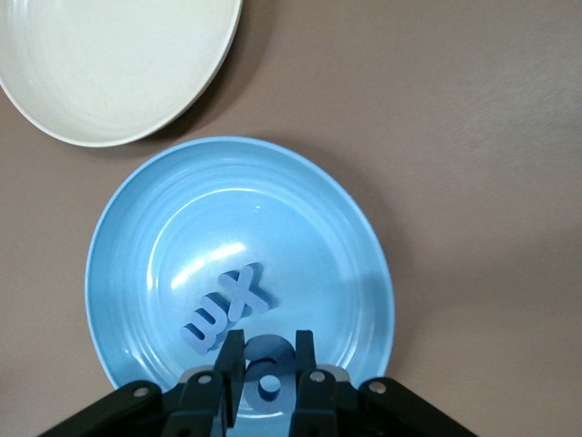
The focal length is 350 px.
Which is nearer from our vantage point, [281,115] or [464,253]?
[464,253]

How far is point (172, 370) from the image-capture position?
0.242 m

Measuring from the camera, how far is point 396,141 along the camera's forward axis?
0.203 metres

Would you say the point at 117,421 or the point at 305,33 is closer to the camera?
the point at 117,421

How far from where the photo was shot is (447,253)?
20.0cm

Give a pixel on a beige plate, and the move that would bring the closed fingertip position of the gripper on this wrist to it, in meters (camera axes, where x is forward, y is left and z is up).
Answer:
(118,64), offset (0.077, 0.110, 0.167)

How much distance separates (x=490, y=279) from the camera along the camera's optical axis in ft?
0.639

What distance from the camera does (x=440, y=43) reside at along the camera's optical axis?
0.194m

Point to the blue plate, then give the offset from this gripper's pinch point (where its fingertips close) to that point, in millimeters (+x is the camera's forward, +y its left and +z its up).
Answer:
(346, 238), offset (39, -41, 49)

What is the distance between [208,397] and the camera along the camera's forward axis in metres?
0.106

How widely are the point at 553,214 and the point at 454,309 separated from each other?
73 mm

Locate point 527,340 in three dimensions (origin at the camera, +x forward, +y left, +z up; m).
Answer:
(0.192, -0.129, -0.067)

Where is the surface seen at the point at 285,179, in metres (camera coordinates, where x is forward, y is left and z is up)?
(0.207, 0.005, 0.024)

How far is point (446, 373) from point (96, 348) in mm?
220

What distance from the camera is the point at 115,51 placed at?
241 mm

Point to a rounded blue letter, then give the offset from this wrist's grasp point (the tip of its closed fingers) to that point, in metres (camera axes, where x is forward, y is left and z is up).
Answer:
(268, 360), offset (-0.022, -0.001, 0.003)

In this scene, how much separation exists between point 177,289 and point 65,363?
127mm

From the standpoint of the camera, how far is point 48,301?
27.6 cm

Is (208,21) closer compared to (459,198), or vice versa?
(459,198)

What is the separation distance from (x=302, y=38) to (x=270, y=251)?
5.20 inches
